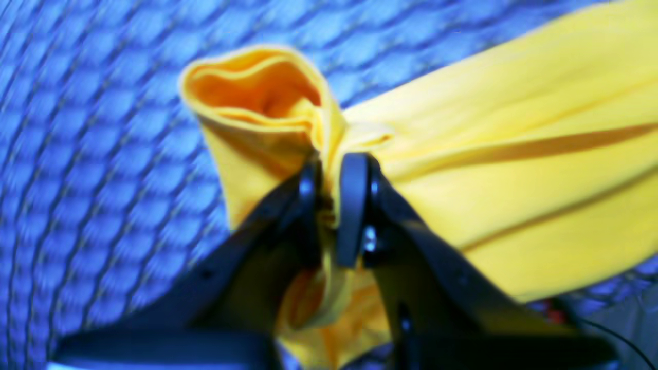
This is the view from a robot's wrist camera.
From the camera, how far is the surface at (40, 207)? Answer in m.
Looks like 0.225 metres.
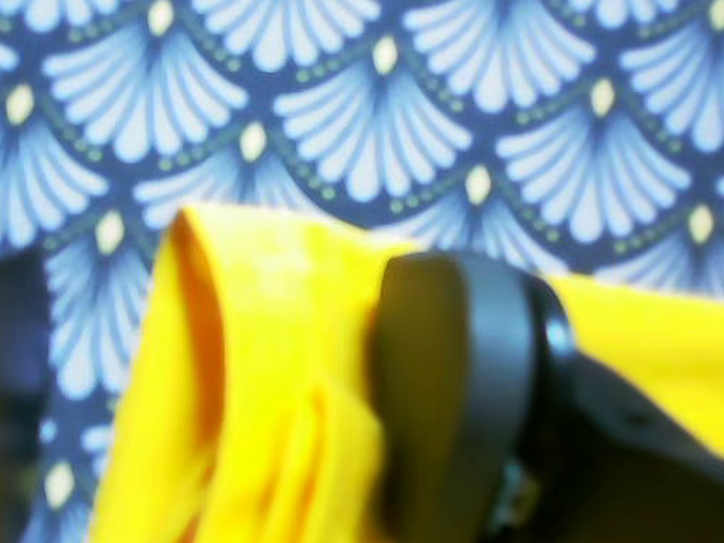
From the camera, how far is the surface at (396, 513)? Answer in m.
Looks like 0.094 metres.
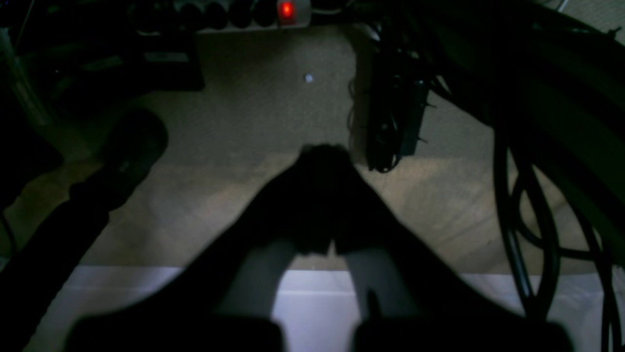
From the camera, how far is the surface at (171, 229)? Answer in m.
Looks like 1.017 metres.
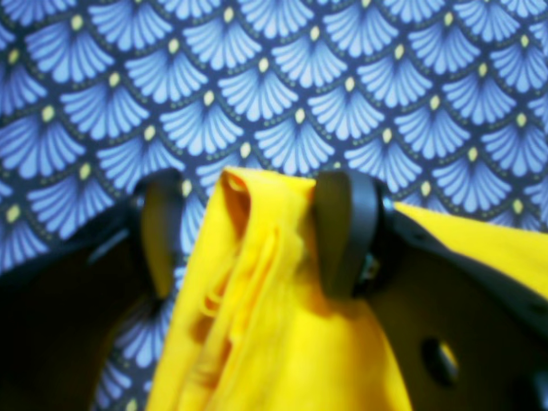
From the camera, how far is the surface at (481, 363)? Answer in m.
Looks like 0.059 metres.
